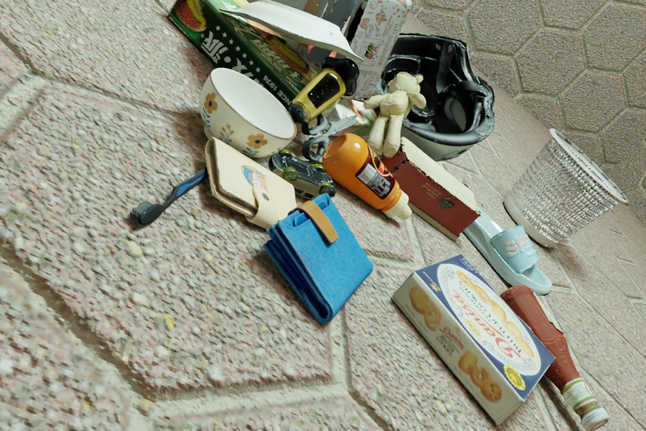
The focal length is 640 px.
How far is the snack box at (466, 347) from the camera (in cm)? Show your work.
Edge pixels: (415, 271), (525, 401)
True span ≈ 20.5 cm
Span in pixels = sqrt((525 - 415)^2 + (401 - 271)^2) = 170 px
Distance = focal length * true span / span in pixels = 640 * 20.5 / 170 = 77.2 cm
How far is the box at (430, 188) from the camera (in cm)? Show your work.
Edge pixels: (384, 156), (469, 225)
True span ≈ 17.2 cm
Span in pixels = sqrt((469 - 384)^2 + (225 - 156)^2) = 109 px
Distance = focal length * true span / span in pixels = 640 * 17.2 / 109 = 101.0 cm
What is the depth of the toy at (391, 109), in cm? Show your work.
Edge pixels: (420, 74), (372, 150)
True span ≈ 14.0 cm
Span in pixels = sqrt((420 - 372)^2 + (150 - 74)^2) = 90 px
Distance = focal length * true span / span in pixels = 640 * 14.0 / 90 = 99.6 cm
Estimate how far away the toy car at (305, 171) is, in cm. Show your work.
Edge pixels: (268, 161), (336, 191)
True span ≈ 8.7 cm
Span in pixels = sqrt((336 - 268)^2 + (191 - 161)^2) = 74 px
Distance = focal length * true span / span in pixels = 640 * 8.7 / 74 = 75.2 cm
